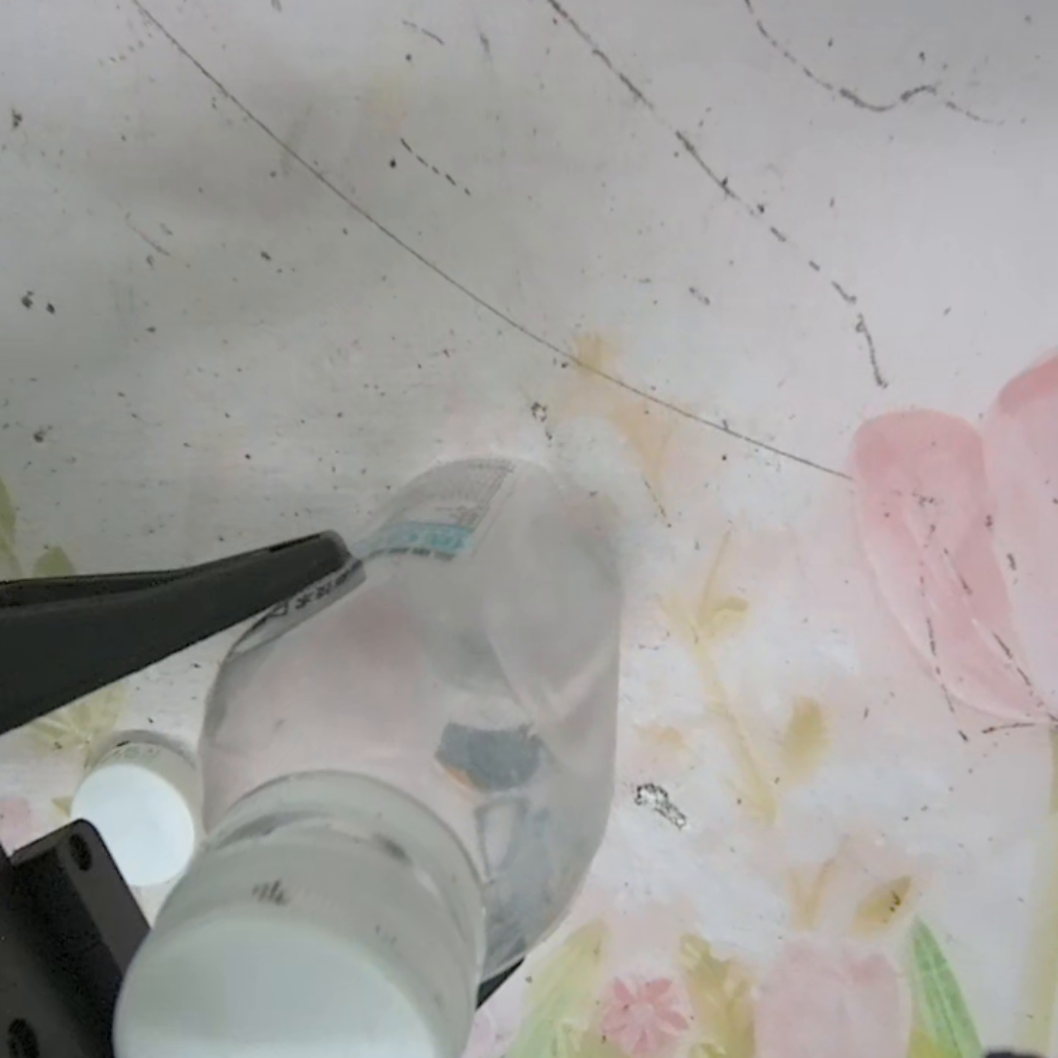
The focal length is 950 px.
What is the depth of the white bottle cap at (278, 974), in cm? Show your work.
Real size: about 3.8 cm
Edge pixels: (157, 924), (461, 1049)
Size in the image = sqrt((461 - 157)^2 + (1049 - 924)^2) = 329 px
Distance from the camera = focal length * real size / size in the image = 950 * 3.8 / 329 = 11.0 cm
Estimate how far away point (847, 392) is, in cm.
25.4
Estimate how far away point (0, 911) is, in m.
0.16
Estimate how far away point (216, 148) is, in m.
0.25
